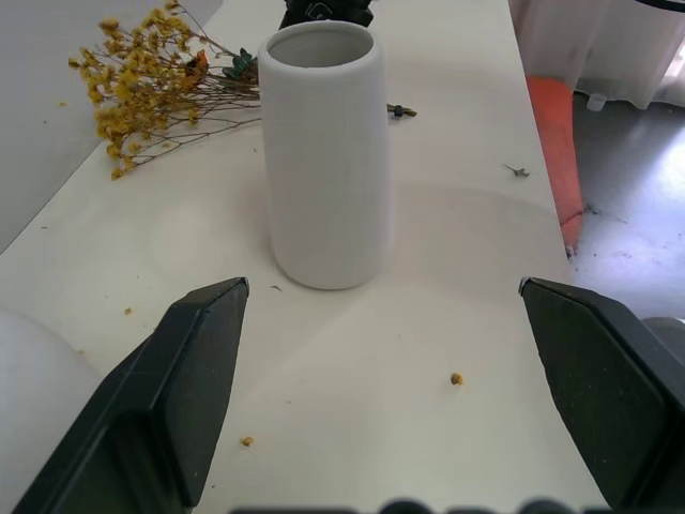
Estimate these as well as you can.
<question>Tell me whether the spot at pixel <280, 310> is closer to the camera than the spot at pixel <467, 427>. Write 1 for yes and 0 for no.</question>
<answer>0</answer>
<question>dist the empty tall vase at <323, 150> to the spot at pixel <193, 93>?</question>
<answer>23.5 cm</answer>
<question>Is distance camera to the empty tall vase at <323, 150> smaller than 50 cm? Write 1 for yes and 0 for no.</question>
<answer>1</answer>
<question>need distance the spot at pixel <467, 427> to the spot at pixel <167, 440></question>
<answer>18.8 cm</answer>
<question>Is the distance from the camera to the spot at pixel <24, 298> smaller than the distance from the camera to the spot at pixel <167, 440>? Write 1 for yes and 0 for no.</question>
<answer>0</answer>
